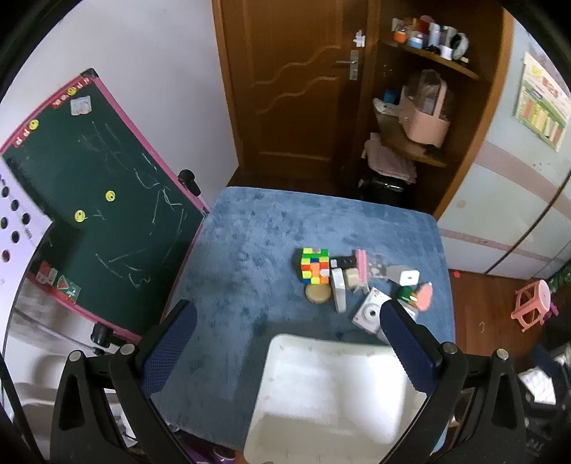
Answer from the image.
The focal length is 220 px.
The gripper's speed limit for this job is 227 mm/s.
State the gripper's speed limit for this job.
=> The gripper's speed limit is 227 mm/s.
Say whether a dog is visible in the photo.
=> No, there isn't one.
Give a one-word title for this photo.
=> Clutter
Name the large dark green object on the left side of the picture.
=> A chalkboard
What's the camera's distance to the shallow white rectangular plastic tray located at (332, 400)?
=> about 31.7 cm
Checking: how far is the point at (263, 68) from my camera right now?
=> about 98.8 cm
